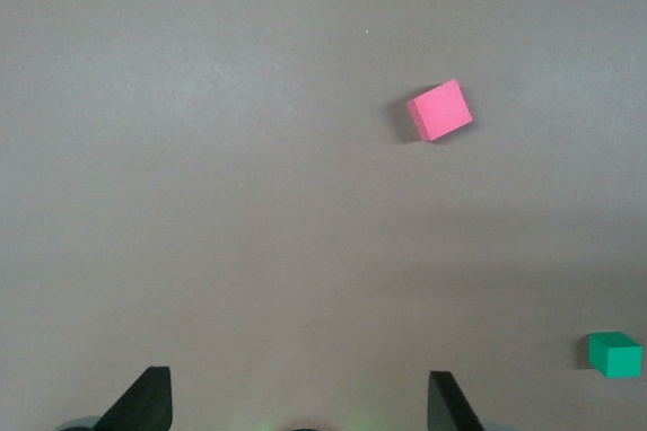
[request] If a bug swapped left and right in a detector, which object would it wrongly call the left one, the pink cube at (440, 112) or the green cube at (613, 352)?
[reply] the green cube
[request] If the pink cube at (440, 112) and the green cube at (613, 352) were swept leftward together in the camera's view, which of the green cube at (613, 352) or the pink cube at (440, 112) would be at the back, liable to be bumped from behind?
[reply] the green cube
